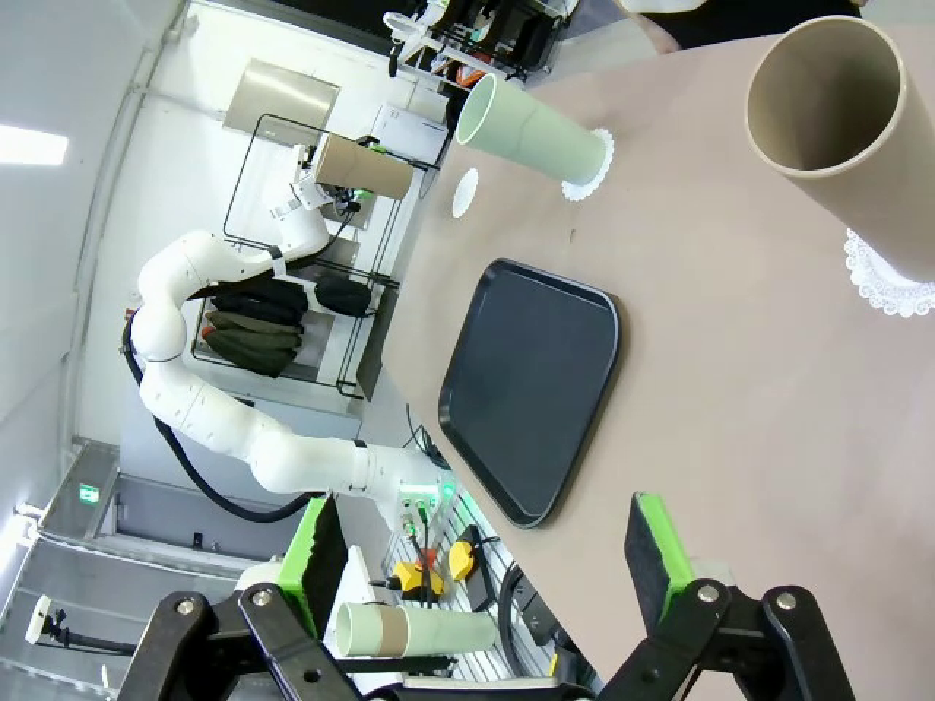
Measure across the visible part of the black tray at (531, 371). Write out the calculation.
Actual size ≈ 26.5 cm
Opposite edges: (488, 491), (562, 279)
Apparent size = √((562 − 488)² + (491 − 279)²) = 225 px
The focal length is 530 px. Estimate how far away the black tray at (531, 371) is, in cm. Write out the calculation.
Depth = focal length × actual size / apparent size = 530 × 26.5 / 225 = 62.4 cm
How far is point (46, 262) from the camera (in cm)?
273.6
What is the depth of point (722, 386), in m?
0.373
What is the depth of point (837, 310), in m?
0.292
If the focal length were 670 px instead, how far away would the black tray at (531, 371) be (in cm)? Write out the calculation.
Depth = focal length × actual size / apparent size = 670 × 26.5 / 225 = 78.9 cm
